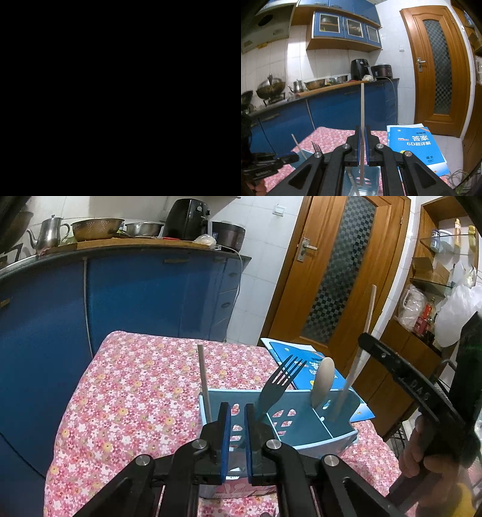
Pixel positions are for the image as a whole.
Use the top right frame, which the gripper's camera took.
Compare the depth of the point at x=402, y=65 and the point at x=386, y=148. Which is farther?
The point at x=402, y=65 is the more distant one.
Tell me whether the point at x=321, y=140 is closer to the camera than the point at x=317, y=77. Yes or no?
yes
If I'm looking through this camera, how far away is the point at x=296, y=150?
11.6in from the camera.
